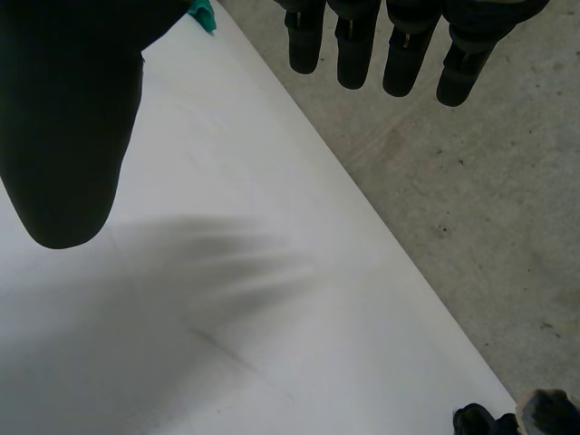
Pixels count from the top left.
Prompt: How much depth separates point (300, 250) from point (337, 111) in centimetres? Return JSON.
Response: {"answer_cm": 38.3}

Prompt: How much depth separates point (51, 287) from point (314, 249) in centimetres? Return JSON.
Response: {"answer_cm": 20.7}

Prompt: How much depth separates point (435, 401) from point (361, 108) in centimetres? Return JSON.
Response: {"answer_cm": 34.9}

Prompt: How far does point (293, 91) lie from the point of view of this shot in centimetres? Return JSON.
Response: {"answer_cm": 78.1}

Prompt: Using depth, how far is point (293, 91) from point (51, 287) in centimetres? Return JSON.
Response: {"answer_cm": 70.3}

